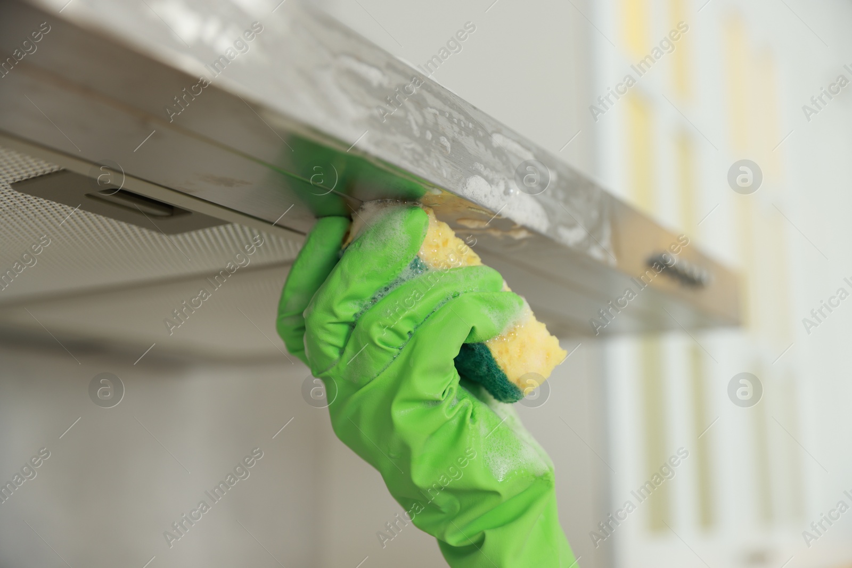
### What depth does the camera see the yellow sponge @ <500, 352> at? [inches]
About 14.6 in.

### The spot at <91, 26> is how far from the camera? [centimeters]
Close to 27.2 cm.

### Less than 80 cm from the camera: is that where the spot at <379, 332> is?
yes

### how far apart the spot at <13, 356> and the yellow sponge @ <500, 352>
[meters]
That's roughly 0.328 m.

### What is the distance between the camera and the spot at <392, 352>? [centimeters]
Roughly 35.5 cm.

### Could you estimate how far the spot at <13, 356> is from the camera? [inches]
Estimated at 21.5 in.

